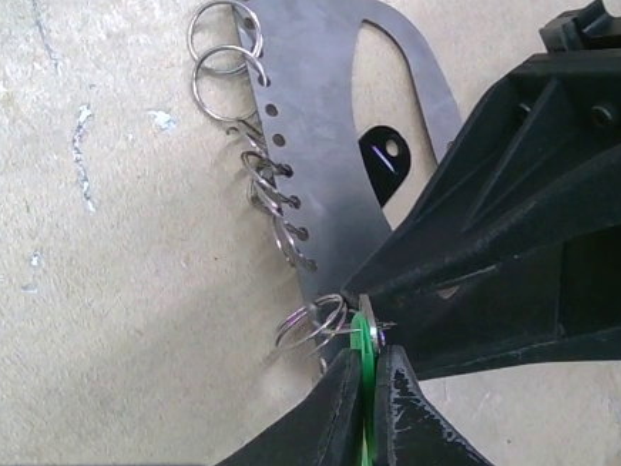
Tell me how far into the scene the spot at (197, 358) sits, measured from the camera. 0.184 meters
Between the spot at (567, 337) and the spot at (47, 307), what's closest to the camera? the spot at (567, 337)
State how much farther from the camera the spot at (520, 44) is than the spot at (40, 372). 0.082 meters
